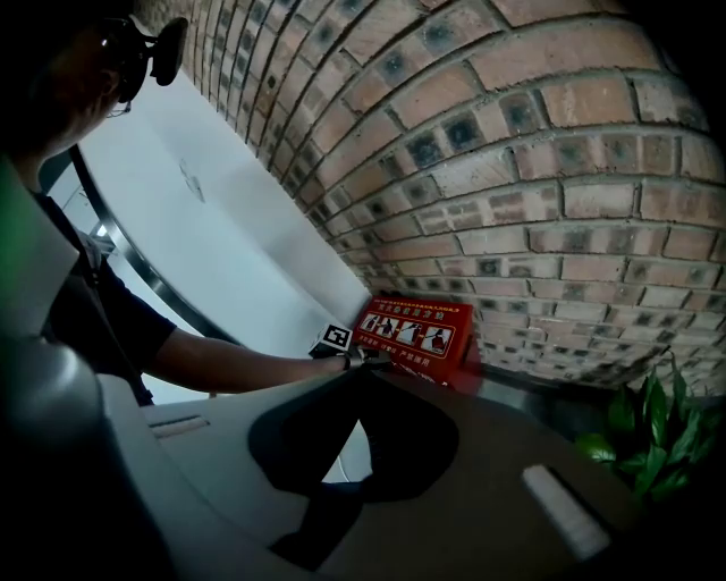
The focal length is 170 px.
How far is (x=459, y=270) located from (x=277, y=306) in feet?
2.15

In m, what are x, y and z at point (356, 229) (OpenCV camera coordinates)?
(-0.011, -0.153, 0.448)

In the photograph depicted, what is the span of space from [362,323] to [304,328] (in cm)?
30.1

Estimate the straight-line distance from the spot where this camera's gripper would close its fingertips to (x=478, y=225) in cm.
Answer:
29.3

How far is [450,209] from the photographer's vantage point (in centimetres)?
25.7

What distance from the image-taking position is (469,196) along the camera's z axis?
0.22 metres

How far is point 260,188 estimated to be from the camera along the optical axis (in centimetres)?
45.8

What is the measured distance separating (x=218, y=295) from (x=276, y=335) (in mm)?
281

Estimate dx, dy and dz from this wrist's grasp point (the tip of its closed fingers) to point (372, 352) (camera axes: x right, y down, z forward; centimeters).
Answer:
(3.5, 10.5, 28.9)

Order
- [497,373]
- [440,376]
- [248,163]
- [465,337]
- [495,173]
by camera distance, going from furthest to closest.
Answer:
1. [497,373]
2. [248,163]
3. [465,337]
4. [440,376]
5. [495,173]

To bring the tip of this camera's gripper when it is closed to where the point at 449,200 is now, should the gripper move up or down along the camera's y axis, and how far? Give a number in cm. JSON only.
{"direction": "up", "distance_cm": 19.5}

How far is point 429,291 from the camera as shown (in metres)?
0.47

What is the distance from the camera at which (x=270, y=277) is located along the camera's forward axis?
24.99 inches

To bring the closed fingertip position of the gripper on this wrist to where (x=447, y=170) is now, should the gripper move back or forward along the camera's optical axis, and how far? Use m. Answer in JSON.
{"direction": "forward", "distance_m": 0.105}

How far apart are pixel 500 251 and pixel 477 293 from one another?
0.463ft

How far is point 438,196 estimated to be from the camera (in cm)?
25.4

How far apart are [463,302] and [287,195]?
62.1 cm

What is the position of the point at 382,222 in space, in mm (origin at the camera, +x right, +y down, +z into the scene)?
(50, -145, 376)

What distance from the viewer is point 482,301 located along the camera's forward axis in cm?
37.2

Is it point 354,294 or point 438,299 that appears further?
point 354,294

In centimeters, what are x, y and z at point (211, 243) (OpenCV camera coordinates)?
(-54.3, -15.7, 49.9)

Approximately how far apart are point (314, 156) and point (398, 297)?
0.47 m

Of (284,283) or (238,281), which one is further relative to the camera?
(284,283)

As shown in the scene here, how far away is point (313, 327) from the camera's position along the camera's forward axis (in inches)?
30.14

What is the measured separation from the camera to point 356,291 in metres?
0.70

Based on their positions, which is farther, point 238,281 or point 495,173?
point 238,281

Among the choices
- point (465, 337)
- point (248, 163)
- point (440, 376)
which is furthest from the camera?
point (248, 163)
